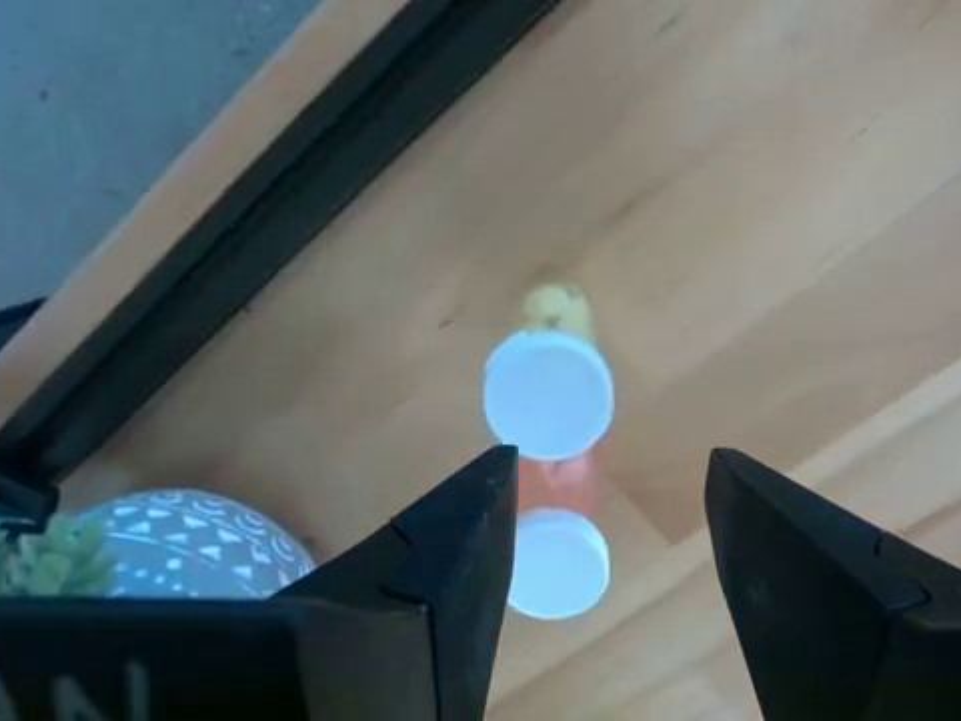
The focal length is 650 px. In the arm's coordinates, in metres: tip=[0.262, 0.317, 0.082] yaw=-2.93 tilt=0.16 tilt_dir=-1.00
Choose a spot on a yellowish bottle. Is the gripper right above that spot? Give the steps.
Yellowish bottle: at (549, 385)
Where the gripper would land: (612, 445)
Offset right in the image ≈ -0.013 m
Offset up in the image ≈ 0.012 m
Image right, in the arm's axes = (cos(yaw), sin(yaw)) = (cos(-2.93), sin(-2.93)) = (-0.978, -0.210)
Image up, in the arm's axes = (-sin(yaw), cos(yaw)) = (0.210, -0.978)
Move = offset right * image right + offset up * image up = -0.013 * (-0.978, -0.210) + 0.012 * (0.210, -0.978) = (0.015, -0.009) m
Goal = tip + move = (0.262, 0.317) + (0.015, -0.009) = (0.277, 0.308) m
Length of the move = sqrt(0.015^2 + (-0.009)^2) = 0.017 m
Lined up (within 0.02 m)? 0.017 < 0.02, so yes
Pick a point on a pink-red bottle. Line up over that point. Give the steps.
Pink-red bottle: at (551, 545)
Where the gripper would land: (612, 445)
Offset right in the image ≈ -0.013 m
Offset up in the image ≈ -0.025 m
Image right, in the arm's axes = (cos(yaw), sin(yaw)) = (cos(-2.93), sin(-2.93)) = (-0.978, -0.210)
Image up, in the arm's axes = (-sin(yaw), cos(yaw)) = (0.210, -0.978)
Move = offset right * image right + offset up * image up = -0.013 * (-0.978, -0.210) + (-0.025) * (0.210, -0.978) = (0.007, 0.027) m
Goal = tip + move = (0.262, 0.317) + (0.007, 0.027) = (0.269, 0.344) m
Length of the move = sqrt(0.007^2 + 0.027^2) = 0.028 m
Lined up before the move (within 0.02 m)? 0.028 >= 0.02, so no
